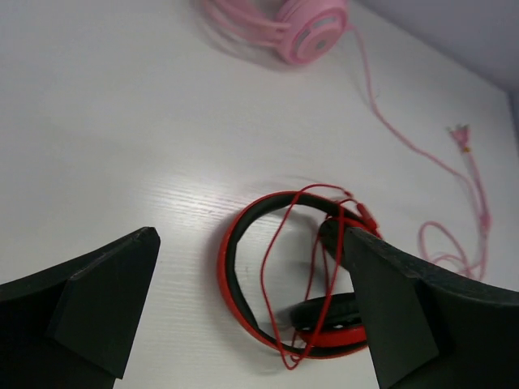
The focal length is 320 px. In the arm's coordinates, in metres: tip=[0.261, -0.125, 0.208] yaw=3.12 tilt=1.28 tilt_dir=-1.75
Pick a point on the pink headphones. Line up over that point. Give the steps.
Pink headphones: at (306, 27)
Where the gripper would land: (165, 275)
Error right in the image ≈ 0.123 m
Error up in the image ≈ 0.294 m
Image right, in the arm's axes = (cos(yaw), sin(yaw)) = (cos(3.12), sin(3.12)) = (-1.000, 0.022)
Image up, in the arm's axes = (-sin(yaw), cos(yaw)) = (-0.022, -1.000)
Move = error right × image right + error up × image up = 0.123 × (-1.000, 0.022) + 0.294 × (-0.022, -1.000) = (-0.129, -0.291) m
Goal = tip + move = (0.261, -0.125) + (-0.129, -0.291) = (0.132, -0.416) m
Distance to move = √((-0.129)² + (-0.291)²) = 0.318 m
Lined up before the move (within 0.02 m)? 0.318 ≥ 0.02, so no
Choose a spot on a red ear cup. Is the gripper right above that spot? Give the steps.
Red ear cup: at (343, 330)
Where the gripper would land: (165, 275)
Error right in the image ≈ 0.151 m
Error up in the image ≈ -0.051 m
Image right, in the arm's axes = (cos(yaw), sin(yaw)) = (cos(3.12), sin(3.12)) = (-1.000, 0.022)
Image up, in the arm's axes = (-sin(yaw), cos(yaw)) = (-0.022, -1.000)
Move = error right × image right + error up × image up = 0.151 × (-1.000, 0.022) + (-0.051) × (-0.022, -1.000) = (-0.150, 0.054) m
Goal = tip + move = (0.261, -0.125) + (-0.150, 0.054) = (0.111, -0.071) m
Distance to move = √((-0.150)² + 0.054²) = 0.159 m
Lined up (within 0.02 m)? 0.159 ≥ 0.02, so no
